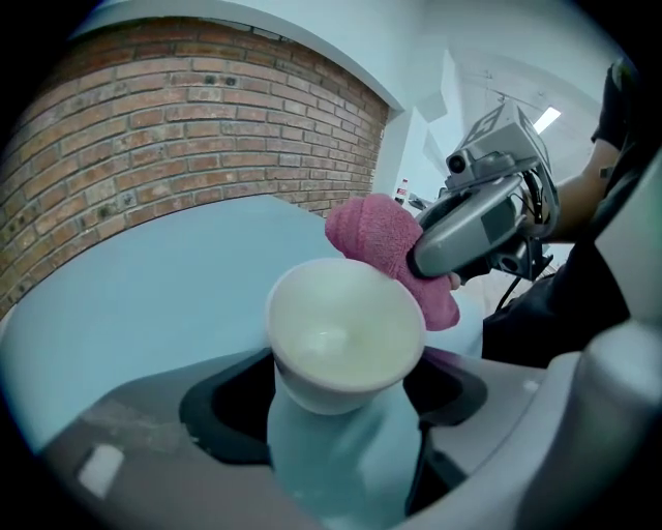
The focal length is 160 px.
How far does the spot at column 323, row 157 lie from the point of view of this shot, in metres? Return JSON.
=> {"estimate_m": 0.686}
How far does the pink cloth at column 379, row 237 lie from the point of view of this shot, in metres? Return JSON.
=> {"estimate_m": 0.089}
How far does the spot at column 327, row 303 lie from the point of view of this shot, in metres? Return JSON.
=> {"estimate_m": 0.107}
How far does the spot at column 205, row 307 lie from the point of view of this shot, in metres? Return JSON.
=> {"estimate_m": 0.149}
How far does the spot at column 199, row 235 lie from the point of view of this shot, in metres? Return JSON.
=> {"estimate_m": 0.270}
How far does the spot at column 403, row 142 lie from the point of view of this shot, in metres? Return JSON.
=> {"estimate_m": 0.815}
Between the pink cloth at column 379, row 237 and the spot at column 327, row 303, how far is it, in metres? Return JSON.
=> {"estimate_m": 0.056}
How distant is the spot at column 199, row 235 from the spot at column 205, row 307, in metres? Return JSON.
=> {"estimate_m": 0.220}
